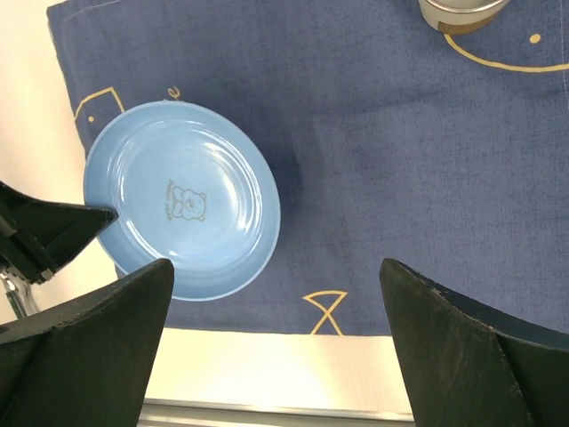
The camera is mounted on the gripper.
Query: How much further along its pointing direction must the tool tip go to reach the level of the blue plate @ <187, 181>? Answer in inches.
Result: That'd be 6.9 inches.
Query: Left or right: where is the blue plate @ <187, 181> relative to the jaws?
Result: Left, as far as I can tell.
